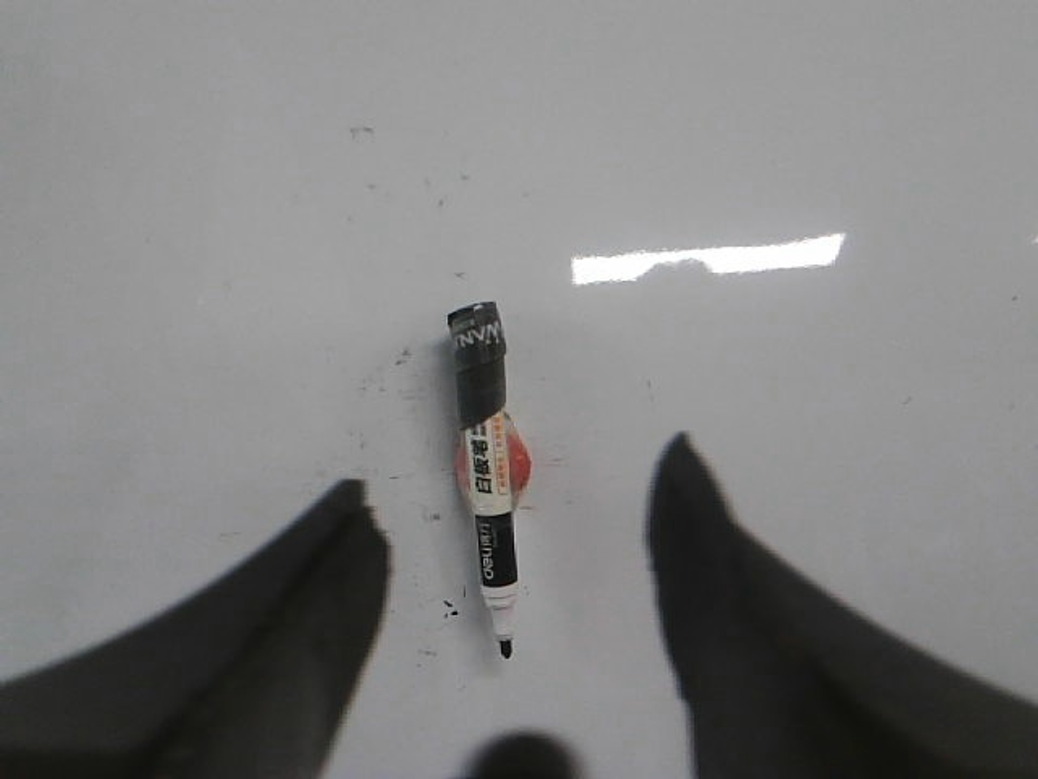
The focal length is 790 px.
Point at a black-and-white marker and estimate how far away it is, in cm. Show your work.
Pixel: (484, 469)
Opposite edges: (474, 304), (503, 654)
Apparent size = sqrt((503 - 474)^2 + (654 - 304)^2) = 351 px
Physical size: about 14.2 cm
Depth = focal length * physical size / apparent size = 790 * 14.2 / 351 = 32.0 cm
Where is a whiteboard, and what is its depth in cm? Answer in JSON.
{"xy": [195, 244], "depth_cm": 32.9}
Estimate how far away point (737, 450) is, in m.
0.331
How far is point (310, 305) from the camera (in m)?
0.330
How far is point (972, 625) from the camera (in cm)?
33.2
